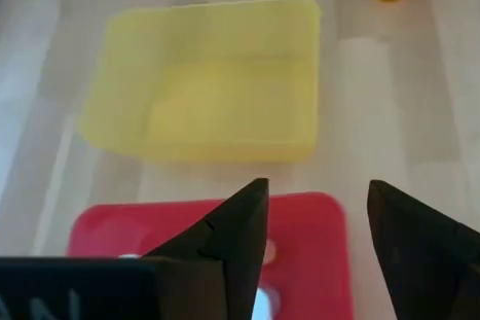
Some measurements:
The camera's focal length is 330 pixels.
Relative to the gripper, the yellow bin at 205,84 is on the left.
Along where the gripper points, the separation between its tips and the yellow bin at 205,84 is 23.1cm.
